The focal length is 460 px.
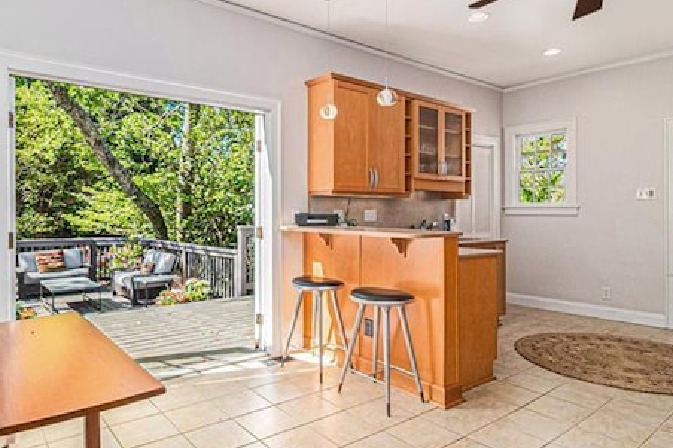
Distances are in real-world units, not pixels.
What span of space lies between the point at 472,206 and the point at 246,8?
12.7 feet

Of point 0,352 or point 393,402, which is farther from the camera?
point 393,402

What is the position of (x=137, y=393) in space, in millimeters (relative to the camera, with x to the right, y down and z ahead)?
(-529, 449, 1186)

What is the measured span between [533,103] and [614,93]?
0.92m

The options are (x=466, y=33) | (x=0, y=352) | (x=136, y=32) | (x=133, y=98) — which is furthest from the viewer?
(x=133, y=98)

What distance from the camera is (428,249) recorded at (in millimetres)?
3149

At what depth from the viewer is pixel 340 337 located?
3.85 m

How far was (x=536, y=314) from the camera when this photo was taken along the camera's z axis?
5.80 meters

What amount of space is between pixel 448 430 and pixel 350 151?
230 centimetres

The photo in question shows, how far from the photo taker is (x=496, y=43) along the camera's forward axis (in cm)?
472

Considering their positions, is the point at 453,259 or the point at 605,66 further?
the point at 605,66

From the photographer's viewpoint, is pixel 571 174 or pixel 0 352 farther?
pixel 571 174

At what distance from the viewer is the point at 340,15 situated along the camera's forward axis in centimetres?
386

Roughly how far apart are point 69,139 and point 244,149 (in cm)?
304

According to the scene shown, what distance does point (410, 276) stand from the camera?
328 cm

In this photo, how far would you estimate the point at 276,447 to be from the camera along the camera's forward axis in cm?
247

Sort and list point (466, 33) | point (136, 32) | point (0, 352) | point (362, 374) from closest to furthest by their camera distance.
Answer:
point (0, 352)
point (136, 32)
point (362, 374)
point (466, 33)

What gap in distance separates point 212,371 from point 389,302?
160cm

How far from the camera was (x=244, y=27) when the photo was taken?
3.65m

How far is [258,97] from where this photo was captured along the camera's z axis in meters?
3.73

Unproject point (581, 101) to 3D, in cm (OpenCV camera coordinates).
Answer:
(291, -148, 577)

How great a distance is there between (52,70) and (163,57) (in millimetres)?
766

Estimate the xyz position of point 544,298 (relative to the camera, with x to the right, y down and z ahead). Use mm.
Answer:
(2594, 928, 6156)
